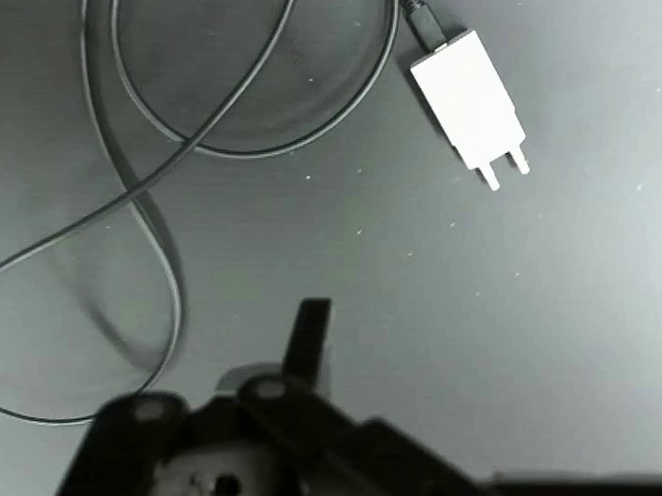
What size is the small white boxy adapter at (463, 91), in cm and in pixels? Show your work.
Real span ≈ 6.8 cm
Edge pixels: (440, 46), (499, 157)
Apparent span = √((499 - 440)² + (157 - 46)²) = 126 px
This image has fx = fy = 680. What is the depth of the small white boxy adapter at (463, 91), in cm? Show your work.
Distance = focal length · real span / apparent span = 680 · 6.8 / 126 = 36.7 cm
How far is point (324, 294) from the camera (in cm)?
43.2
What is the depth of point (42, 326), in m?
0.441
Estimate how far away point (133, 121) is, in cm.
39.0
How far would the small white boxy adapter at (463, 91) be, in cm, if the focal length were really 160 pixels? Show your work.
Distance = focal length · real span / apparent span = 160 · 6.8 / 126 = 8.6 cm
